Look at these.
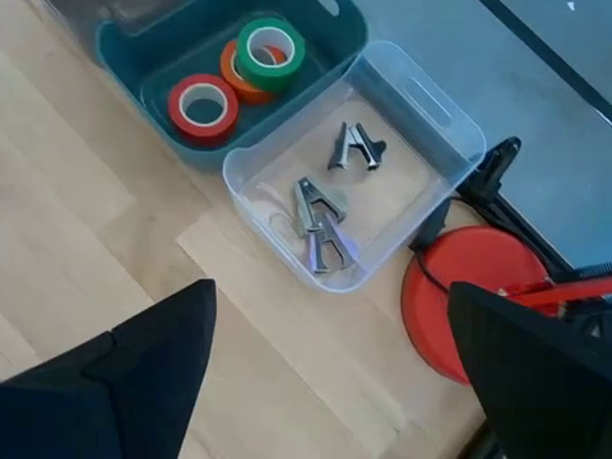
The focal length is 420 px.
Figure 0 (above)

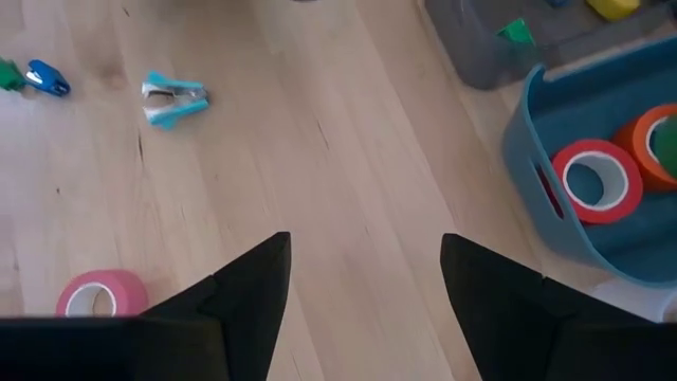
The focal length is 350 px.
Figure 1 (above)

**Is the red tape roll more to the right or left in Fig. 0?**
left

